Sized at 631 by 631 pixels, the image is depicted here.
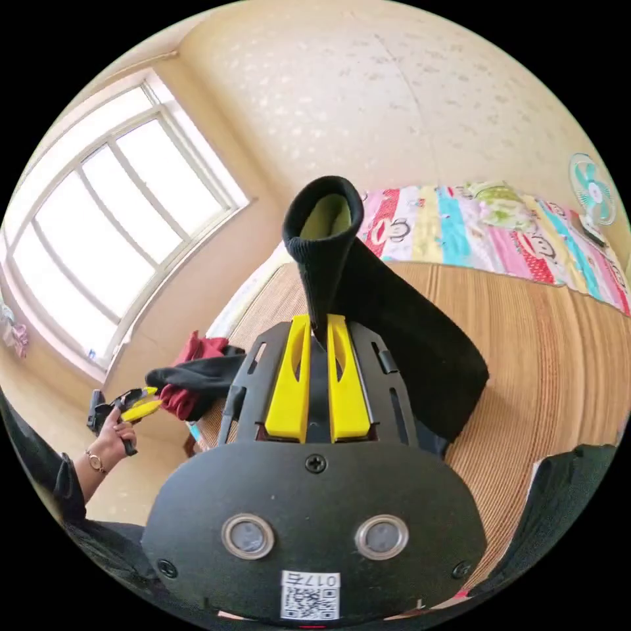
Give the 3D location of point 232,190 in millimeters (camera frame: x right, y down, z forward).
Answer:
(-723, -1139, 1251)

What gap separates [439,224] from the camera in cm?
60.9

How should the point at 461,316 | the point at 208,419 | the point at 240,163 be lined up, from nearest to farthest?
the point at 461,316
the point at 208,419
the point at 240,163

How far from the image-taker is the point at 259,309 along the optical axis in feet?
2.526

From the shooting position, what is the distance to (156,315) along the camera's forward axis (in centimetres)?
100.7

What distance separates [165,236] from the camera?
108.1 centimetres

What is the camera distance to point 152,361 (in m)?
1.027

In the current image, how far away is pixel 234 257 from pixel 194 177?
879 millimetres

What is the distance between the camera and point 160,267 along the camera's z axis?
107.9 centimetres

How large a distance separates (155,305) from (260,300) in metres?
0.893

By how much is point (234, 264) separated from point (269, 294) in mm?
811

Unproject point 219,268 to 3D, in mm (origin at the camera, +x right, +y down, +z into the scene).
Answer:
(-759, -428, 1299)

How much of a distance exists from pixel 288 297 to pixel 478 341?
0.653 metres

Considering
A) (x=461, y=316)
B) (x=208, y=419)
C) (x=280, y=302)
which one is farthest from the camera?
(x=280, y=302)

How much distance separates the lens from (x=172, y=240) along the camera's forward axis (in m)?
1.135

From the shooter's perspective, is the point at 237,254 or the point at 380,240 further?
the point at 237,254

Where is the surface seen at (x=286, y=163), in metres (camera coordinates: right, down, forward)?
(-0.234, -1.281, 1.145)

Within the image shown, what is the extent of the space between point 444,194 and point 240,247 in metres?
1.495

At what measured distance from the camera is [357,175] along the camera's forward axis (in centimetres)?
101.6

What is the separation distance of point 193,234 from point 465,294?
180.9 centimetres

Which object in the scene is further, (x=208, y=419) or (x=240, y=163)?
(x=240, y=163)

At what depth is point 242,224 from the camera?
133.1cm

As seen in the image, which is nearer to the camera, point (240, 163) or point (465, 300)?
point (465, 300)
